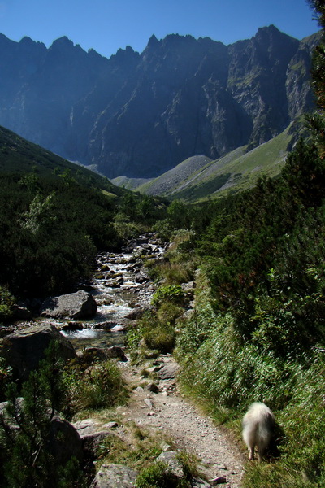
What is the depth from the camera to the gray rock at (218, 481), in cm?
400.6
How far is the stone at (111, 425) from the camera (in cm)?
510.0
